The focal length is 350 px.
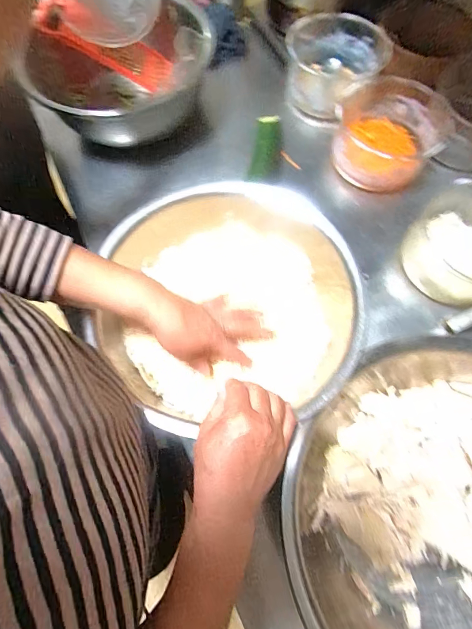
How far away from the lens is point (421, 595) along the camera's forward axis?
16.00 inches

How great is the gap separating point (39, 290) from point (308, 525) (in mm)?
398

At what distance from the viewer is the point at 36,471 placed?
0.19 meters

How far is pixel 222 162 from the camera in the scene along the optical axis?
63.9cm

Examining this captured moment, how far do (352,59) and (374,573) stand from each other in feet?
2.89

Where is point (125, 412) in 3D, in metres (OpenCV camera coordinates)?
(-0.097, 0.087, 0.306)

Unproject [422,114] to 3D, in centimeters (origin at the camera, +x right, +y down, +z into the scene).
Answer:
(33.0, -35.3, 61.2)

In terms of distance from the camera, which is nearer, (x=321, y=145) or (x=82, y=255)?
(x=82, y=255)

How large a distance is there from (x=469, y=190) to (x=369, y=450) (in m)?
0.42

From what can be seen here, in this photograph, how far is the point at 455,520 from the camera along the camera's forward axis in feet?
1.32

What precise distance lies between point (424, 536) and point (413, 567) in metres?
0.05

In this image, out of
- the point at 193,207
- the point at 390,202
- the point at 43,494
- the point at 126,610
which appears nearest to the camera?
the point at 43,494

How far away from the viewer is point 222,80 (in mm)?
758

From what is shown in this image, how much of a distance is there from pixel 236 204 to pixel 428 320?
1.111 feet

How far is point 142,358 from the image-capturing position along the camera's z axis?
461 mm

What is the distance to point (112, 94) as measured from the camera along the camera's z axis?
716mm

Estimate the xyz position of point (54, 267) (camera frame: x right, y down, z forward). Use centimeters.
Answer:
(-18.3, -4.7, 34.9)

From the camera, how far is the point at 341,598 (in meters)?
0.39

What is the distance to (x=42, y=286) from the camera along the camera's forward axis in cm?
34.6

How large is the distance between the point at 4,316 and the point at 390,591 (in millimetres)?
502

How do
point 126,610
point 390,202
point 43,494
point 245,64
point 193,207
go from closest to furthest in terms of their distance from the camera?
1. point 43,494
2. point 126,610
3. point 193,207
4. point 390,202
5. point 245,64

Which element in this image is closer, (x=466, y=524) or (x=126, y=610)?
(x=126, y=610)

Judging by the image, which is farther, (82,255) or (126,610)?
(82,255)
